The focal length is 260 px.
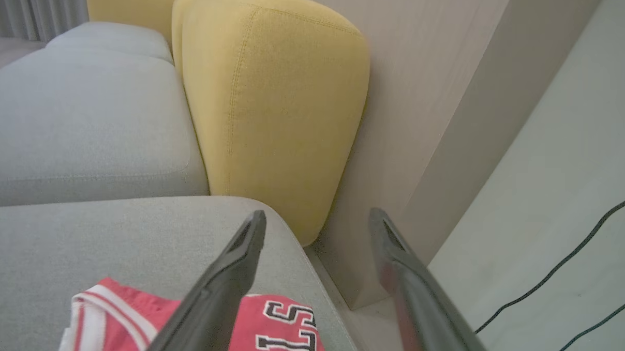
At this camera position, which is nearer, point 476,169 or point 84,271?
point 84,271

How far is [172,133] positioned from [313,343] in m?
0.61

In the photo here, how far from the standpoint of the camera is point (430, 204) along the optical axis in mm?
513

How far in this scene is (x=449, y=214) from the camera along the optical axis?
569 millimetres

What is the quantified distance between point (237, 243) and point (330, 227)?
2.081 ft

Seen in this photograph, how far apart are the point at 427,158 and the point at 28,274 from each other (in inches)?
21.29

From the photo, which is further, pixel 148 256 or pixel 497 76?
pixel 497 76

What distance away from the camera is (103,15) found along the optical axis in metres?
2.00

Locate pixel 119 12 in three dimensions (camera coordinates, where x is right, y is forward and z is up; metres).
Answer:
(-1.503, 2.030, 1.273)

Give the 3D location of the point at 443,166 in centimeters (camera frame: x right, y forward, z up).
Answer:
(23.5, 45.9, 1.6)

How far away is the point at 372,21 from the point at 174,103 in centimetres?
63.6

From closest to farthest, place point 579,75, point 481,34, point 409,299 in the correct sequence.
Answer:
point 409,299, point 481,34, point 579,75

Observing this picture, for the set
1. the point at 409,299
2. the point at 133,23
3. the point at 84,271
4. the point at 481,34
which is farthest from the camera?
the point at 133,23

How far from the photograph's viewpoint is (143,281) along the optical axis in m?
0.26

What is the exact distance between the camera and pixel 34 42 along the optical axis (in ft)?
7.89

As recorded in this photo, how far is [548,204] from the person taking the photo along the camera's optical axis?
1.482ft

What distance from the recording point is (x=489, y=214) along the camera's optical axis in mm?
549

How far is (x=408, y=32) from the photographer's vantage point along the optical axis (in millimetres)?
453

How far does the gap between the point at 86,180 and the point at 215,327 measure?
21.48 inches

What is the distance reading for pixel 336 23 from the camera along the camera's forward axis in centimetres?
46.6

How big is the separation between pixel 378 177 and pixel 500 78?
0.841 feet

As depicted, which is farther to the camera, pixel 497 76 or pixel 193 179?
pixel 193 179

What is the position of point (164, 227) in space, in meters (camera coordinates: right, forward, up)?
(-0.206, 0.348, -0.073)
